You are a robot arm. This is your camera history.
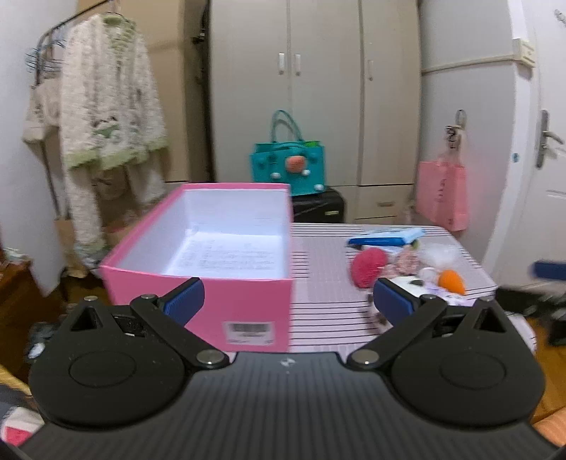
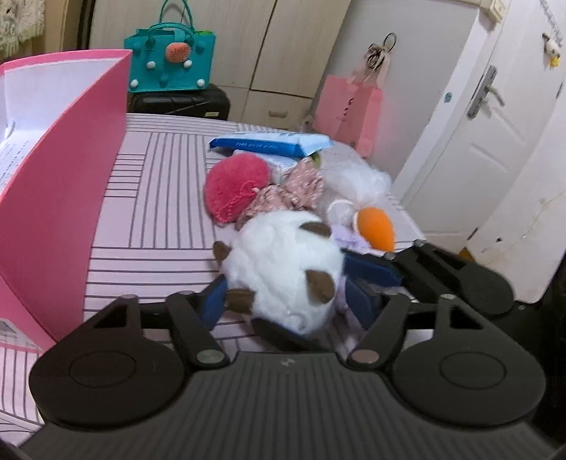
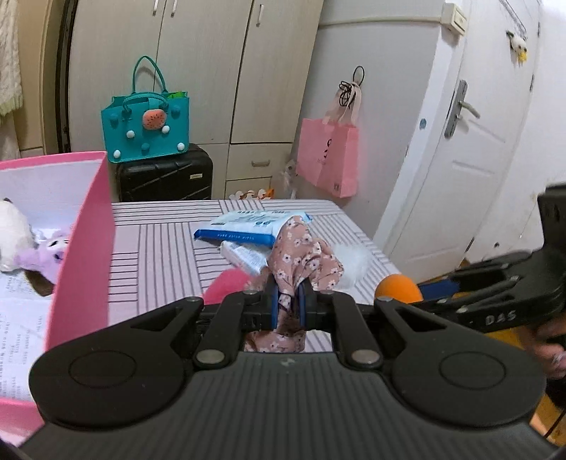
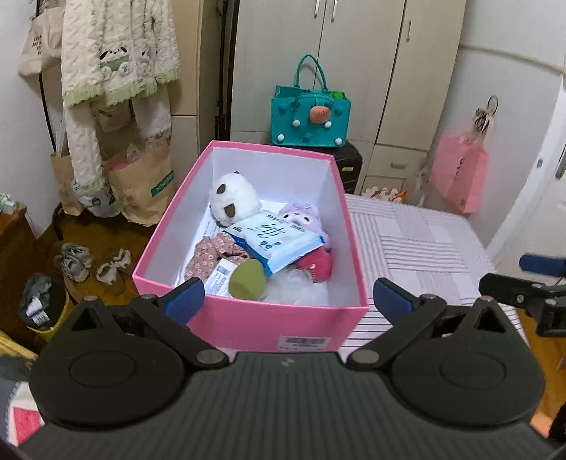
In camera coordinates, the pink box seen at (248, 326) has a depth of 223 mm.
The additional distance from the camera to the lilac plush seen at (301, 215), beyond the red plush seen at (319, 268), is 69 mm.
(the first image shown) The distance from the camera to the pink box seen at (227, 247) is 480 mm.
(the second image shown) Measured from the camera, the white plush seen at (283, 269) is 137 mm away.
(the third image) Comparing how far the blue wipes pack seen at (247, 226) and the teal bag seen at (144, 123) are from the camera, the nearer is the blue wipes pack.
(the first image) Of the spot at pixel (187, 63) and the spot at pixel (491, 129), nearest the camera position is the spot at pixel (491, 129).
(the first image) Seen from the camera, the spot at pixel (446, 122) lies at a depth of 1026 mm.
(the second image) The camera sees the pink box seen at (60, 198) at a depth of 100 mm.
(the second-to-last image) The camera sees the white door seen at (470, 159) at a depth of 908 mm.
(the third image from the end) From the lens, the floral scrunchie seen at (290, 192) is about 233 mm away.
